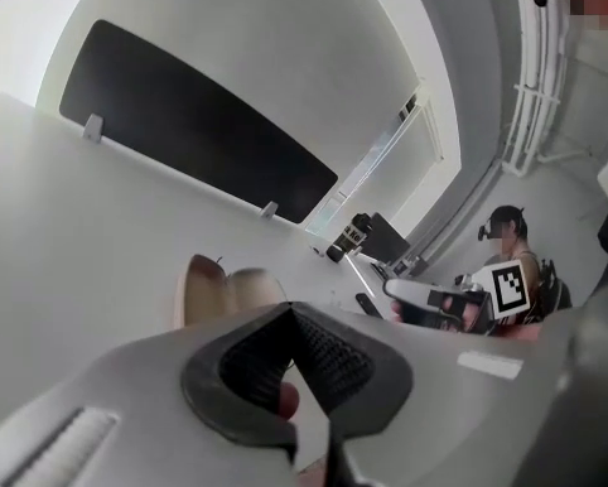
What's the distance to the spot at (380, 96) from the camera position? (in millimeters)
=> approx. 697 mm
What's the distance to the spot at (160, 114) from the camera position? (in millimeters)
=> approx. 287 mm
What's the distance to the spot at (283, 77) from the camera position? (in millimeters)
=> approx. 483 mm
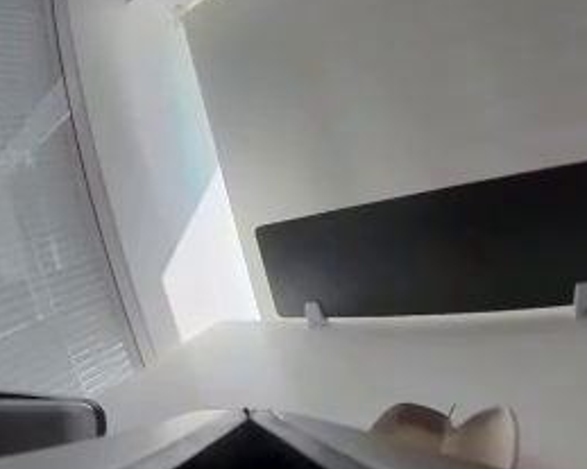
What's the distance to the spot at (395, 189) from the camera position? (in millimeters)
=> approx. 793 mm
What's the distance to the spot at (1, 146) from the camera position? (in millimeters)
=> approx. 566 mm
What's the distance to the spot at (409, 37) from the camera position? (in millimeters)
=> approx. 703 mm
